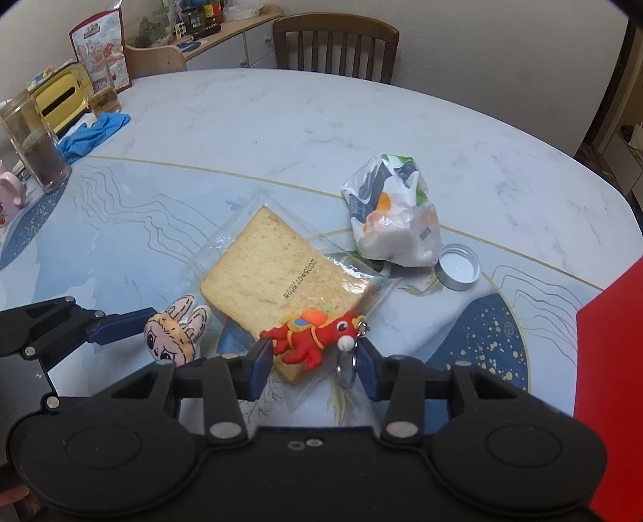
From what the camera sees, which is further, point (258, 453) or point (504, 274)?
point (504, 274)

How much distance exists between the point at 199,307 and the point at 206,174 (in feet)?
0.607

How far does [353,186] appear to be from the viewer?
277 millimetres

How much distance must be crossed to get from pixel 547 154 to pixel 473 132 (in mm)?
142

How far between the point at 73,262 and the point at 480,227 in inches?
16.99

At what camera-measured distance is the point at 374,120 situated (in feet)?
1.177

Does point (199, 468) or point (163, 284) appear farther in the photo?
point (163, 284)

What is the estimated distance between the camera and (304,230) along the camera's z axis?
26.0 cm

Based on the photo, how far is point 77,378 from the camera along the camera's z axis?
186 millimetres

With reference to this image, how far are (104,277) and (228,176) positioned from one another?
0.167 metres

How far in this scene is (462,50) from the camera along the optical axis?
0.730 metres

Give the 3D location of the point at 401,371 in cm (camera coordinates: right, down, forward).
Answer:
(2.6, 3.0, 8.6)

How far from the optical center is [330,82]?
1.401 ft

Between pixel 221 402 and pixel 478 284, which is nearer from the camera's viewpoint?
pixel 221 402

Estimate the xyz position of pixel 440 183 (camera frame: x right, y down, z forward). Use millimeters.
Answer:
(134, -99, 293)

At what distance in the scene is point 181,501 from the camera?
1.42 inches

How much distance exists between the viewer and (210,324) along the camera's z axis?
0.705 feet

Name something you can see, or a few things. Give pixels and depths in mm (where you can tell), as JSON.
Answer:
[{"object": "bagged bread slice", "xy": [277, 276], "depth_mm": 190}, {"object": "red box", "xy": [611, 385]}, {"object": "metal lid", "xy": [458, 266], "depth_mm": 235}, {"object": "crumpled tissue packet", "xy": [392, 212], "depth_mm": 195}, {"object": "blue cloth", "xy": [93, 133], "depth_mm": 361}, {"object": "red horse keychain", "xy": [311, 337], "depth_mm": 139}]
